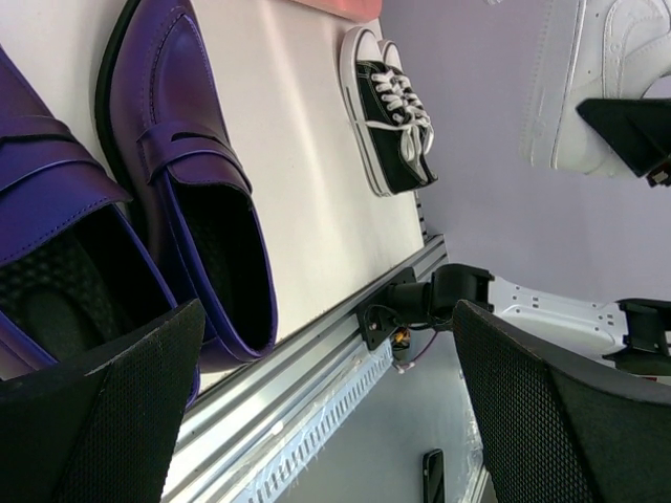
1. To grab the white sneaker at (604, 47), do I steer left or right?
right
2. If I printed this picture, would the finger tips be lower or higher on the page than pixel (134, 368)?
higher
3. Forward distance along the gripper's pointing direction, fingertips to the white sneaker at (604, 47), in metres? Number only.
0.254
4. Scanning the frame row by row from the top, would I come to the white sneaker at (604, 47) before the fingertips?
yes
